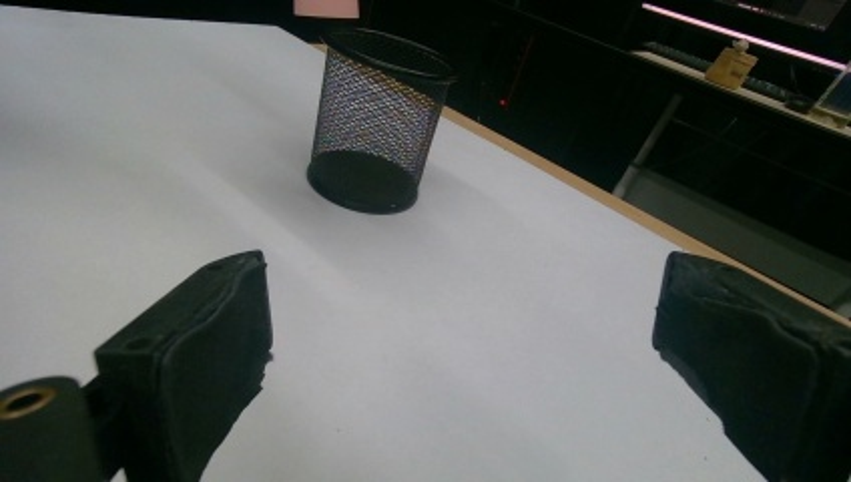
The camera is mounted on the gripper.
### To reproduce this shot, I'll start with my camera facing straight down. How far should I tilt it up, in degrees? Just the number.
58

